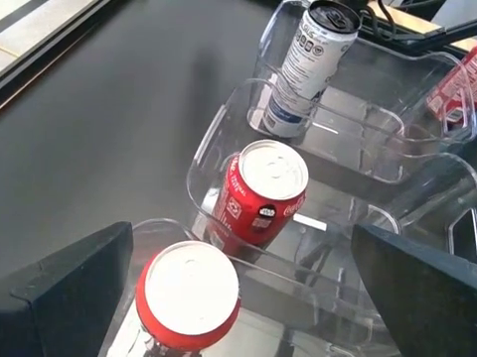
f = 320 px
- Which direction of camera yaw, right or left, would bring the silver can near (325, 38) closer to the middle of the image?
= right
- Suppose the image were accidentally flipped top-to-bottom. On which side of centre would the silver can near (325, 38) then be, left or right?
= right
